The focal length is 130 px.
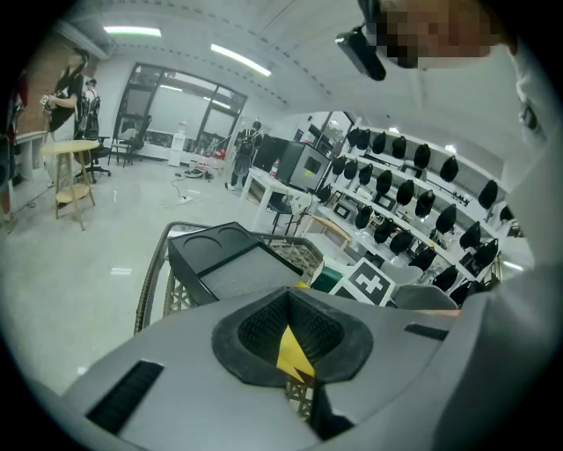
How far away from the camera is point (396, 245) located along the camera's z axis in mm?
1001

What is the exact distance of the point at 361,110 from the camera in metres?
1.97

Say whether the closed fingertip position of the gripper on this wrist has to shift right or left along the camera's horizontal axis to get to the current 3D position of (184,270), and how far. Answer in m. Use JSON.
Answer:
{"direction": "left", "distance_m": 0.198}

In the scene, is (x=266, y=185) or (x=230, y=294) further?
(x=266, y=185)

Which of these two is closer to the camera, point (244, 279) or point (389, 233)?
point (244, 279)

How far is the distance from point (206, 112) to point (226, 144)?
113.3 cm

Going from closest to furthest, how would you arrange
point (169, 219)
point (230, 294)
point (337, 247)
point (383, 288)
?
point (383, 288), point (230, 294), point (169, 219), point (337, 247)

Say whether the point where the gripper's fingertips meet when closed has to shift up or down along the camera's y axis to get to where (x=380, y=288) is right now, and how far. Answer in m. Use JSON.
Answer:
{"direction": "down", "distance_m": 0.033}

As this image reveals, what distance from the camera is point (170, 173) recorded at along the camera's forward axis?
87.49 inches

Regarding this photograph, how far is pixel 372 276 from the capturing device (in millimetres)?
159

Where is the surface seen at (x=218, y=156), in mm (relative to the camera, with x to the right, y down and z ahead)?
(-1943, -1998, 3454)

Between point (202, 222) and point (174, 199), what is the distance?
0.69 meters

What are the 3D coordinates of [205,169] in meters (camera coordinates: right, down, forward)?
(-2.132, -1.468, 3.141)

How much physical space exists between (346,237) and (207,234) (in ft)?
3.19

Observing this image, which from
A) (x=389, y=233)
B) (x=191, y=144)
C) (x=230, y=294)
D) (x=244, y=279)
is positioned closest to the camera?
(x=230, y=294)

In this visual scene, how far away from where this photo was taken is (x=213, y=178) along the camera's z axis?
10.034 ft

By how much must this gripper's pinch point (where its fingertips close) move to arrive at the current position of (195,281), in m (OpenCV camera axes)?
(-0.162, 0.047, 0.086)

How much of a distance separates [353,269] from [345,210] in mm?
1667

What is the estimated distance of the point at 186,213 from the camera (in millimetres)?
1466

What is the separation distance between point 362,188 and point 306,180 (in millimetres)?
657

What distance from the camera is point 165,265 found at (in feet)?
0.86

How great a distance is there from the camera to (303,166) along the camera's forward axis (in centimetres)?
130.5

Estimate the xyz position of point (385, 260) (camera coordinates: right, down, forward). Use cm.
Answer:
(97.6, 35.2, 107.4)

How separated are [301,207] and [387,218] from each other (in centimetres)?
92.8

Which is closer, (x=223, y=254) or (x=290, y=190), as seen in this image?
(x=223, y=254)

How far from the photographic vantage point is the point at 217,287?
20.7 cm

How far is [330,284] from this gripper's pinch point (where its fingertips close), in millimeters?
318
